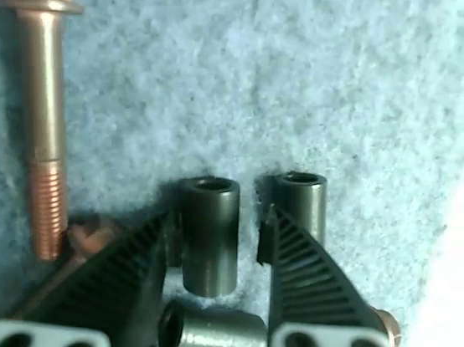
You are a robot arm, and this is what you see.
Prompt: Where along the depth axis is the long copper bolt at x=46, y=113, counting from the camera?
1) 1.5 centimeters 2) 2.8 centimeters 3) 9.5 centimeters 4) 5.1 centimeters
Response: 3)

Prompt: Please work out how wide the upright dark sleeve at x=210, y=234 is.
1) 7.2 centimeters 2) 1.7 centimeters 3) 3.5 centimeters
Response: 2)

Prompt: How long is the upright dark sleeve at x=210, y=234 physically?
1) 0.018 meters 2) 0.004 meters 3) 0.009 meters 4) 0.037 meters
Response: 4)

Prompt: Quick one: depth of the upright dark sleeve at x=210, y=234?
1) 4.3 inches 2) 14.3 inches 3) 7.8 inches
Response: 1)

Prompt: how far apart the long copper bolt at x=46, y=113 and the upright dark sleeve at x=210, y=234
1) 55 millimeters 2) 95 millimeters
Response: 1)

